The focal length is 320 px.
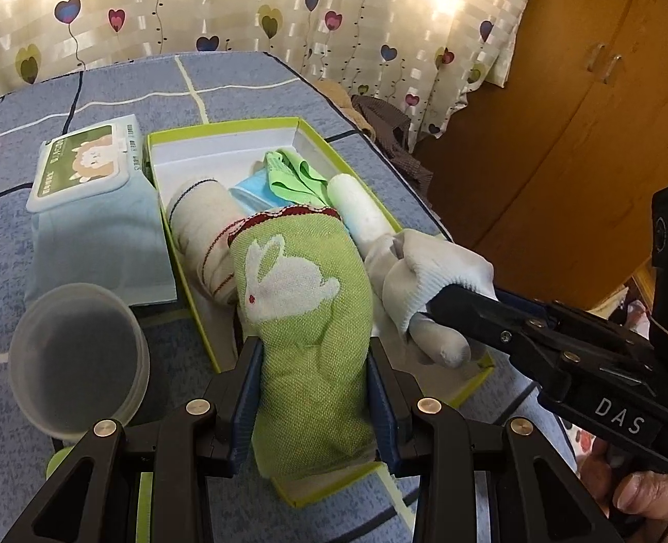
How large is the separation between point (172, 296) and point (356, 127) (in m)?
0.29

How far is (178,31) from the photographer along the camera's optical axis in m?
0.42

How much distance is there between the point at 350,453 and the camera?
9.7 centimetres

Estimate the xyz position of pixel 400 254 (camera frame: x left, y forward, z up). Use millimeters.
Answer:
(-35, 166, 9)

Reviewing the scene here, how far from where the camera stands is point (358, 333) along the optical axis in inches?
4.37

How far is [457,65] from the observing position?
2.251 feet

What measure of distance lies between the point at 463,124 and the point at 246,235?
96.3 centimetres

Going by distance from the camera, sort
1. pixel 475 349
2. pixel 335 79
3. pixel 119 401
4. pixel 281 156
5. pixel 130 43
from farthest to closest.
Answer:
pixel 335 79, pixel 130 43, pixel 281 156, pixel 475 349, pixel 119 401

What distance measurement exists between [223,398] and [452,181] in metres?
1.04

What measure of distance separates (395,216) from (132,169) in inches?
8.74

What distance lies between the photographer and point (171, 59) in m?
0.39

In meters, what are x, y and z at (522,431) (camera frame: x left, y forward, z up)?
(-0.051, 0.065, -0.042)

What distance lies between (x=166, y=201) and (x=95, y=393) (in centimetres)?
17.0

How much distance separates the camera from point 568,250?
72.3 centimetres

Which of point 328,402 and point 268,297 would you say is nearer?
point 328,402

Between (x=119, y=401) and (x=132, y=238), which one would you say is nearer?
(x=119, y=401)

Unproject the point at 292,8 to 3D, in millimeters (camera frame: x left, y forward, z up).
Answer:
(69, 463, 518)

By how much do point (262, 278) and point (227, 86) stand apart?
0.37 metres

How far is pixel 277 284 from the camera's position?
12.1 cm

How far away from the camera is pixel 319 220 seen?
137 millimetres

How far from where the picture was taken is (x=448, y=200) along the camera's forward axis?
101.1 centimetres

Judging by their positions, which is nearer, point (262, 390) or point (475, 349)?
point (262, 390)

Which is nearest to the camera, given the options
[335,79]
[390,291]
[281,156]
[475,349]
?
[475,349]
